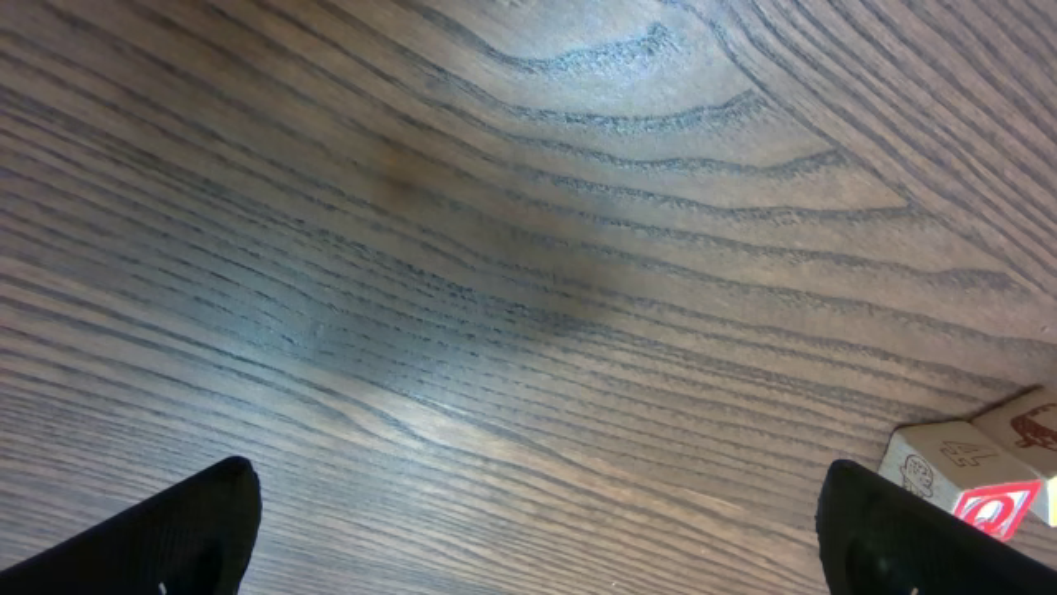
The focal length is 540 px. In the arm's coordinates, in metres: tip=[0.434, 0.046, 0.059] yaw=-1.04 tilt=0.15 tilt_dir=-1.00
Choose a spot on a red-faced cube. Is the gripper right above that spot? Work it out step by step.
Red-faced cube: pixel (945, 461)
Where the gripper would land: (493, 315)
Error right in the picture ≈ 0.153 m
Error up in the picture ≈ -0.057 m
Picture right, in the arm's axes = (cos(yaw), sin(yaw)) = (cos(-1.04), sin(-1.04)) = (0.506, -0.862)
Picture up, in the arm's axes = (-sin(yaw), cos(yaw)) = (0.862, 0.506)
Move = error right * picture right + error up * picture up = 0.153 * (0.506, -0.862) + (-0.057) * (0.862, 0.506) = (0.028, -0.161) m
Goal = tip + move = (0.434, 0.046) + (0.028, -0.161) = (0.462, -0.115) m
Length of the move = sqrt(0.028^2 + (-0.161)^2) = 0.163 m
Lined up (within 0.02 m)? 0.163 >= 0.02, so no
